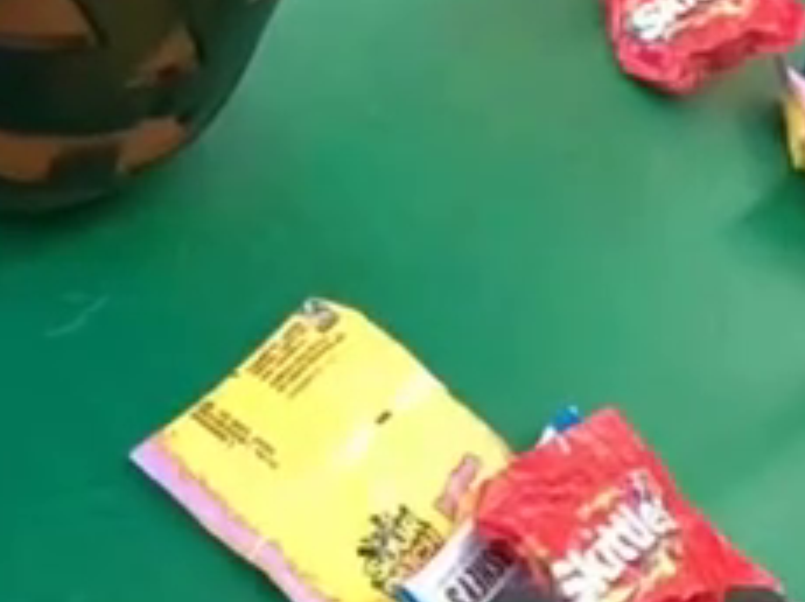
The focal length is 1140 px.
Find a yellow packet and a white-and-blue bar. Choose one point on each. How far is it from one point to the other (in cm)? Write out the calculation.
Yellow packet: pixel (320, 456), depth ≈ 28.9 cm
White-and-blue bar: pixel (453, 586), depth ≈ 28.2 cm
Gap across the image ≈ 4.7 cm
Depth gap = 28.9 - 28.2 = 0.7 cm
Distance = √(gap across the image² + depth gap²) = √(4.7² + 0.7²) = 4.8 cm
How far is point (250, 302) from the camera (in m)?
0.313
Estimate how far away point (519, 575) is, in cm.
28.7
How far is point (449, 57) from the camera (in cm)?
39.7
